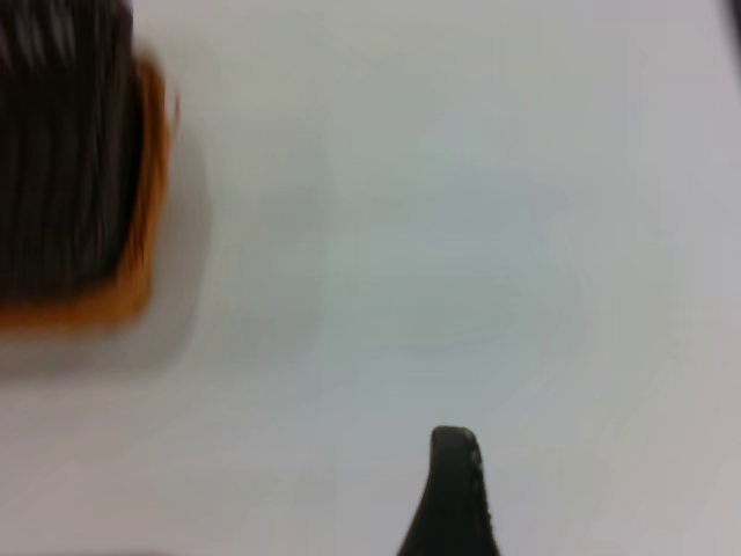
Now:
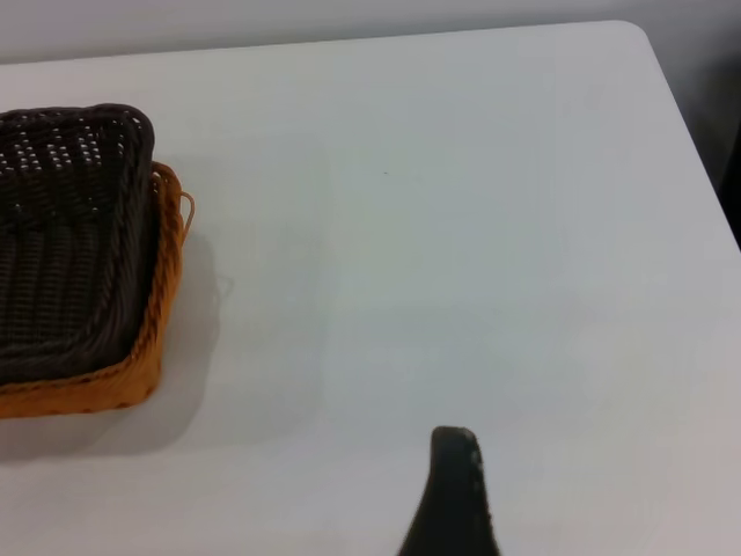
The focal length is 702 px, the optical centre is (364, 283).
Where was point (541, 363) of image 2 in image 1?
[556, 275]
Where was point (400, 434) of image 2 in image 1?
[407, 346]
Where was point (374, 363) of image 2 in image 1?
[383, 272]
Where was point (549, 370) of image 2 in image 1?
[564, 283]
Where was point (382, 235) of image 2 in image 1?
[394, 134]
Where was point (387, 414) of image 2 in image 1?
[395, 325]
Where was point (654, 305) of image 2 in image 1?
[680, 215]
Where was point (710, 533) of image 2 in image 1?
[718, 452]
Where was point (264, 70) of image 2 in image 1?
out of view
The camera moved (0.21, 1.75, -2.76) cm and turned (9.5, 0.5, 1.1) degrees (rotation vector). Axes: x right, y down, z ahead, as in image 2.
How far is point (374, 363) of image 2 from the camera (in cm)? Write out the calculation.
Same point in image 1: (383, 272)
Lens distortion: small
Without the rotation = (383, 272) rotated by (-9.5, -0.5, -1.1) degrees = (378, 389)
Shift in y = 389 − 363 = 26 px
Pixels from centre = 389 − 283 = 106 px
Depth = (focal length × move down − pixels from centre × move ahead) / shift = (702 × 1.75 − 106 × (-2.76)) / 26 = (1228.5 − (-292.56)) / 26 = 1521.06 / 26 = 58.5 cm
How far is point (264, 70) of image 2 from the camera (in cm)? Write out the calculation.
Same point in image 1: out of view, so can't triangulate
Depth ≈ 76.9 cm
